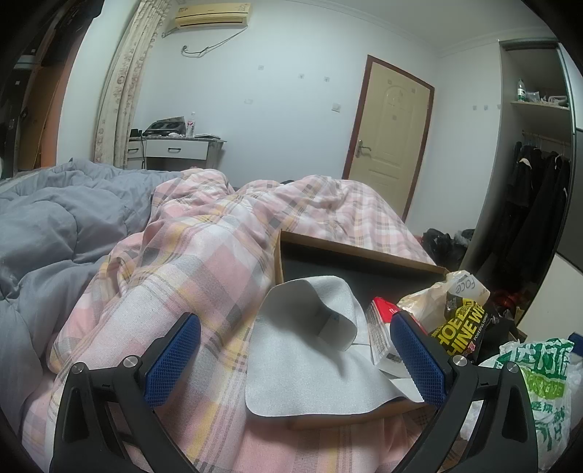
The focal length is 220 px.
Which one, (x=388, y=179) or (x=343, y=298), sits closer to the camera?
(x=343, y=298)

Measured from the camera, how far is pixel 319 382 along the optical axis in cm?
10.6

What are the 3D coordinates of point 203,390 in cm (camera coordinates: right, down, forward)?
(-4.5, 7.0, 8.7)

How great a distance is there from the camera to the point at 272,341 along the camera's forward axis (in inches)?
5.04

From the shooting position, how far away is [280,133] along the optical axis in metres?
1.84

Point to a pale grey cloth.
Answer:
(302, 349)

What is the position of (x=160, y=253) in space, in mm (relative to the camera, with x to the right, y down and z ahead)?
(-86, 4, 127)

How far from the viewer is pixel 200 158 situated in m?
1.50

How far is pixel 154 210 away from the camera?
1.357 feet

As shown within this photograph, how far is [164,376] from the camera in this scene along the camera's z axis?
6.4 centimetres

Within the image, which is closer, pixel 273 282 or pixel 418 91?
pixel 273 282

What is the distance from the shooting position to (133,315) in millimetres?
81

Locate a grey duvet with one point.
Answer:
(54, 225)

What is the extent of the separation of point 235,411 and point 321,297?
0.09 m

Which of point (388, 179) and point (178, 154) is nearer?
point (178, 154)

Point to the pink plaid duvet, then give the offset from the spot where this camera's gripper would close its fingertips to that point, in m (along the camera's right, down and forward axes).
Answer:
(204, 262), offset (-0.054, -0.026, -0.002)

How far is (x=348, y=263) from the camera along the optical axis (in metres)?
0.30

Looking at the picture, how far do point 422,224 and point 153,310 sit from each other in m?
2.39

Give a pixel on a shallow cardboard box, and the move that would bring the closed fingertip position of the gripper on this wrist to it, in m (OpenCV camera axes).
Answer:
(364, 253), offset (0.098, -0.027, 0.171)

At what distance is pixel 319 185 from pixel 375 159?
1.79 metres

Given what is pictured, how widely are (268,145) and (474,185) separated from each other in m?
1.84
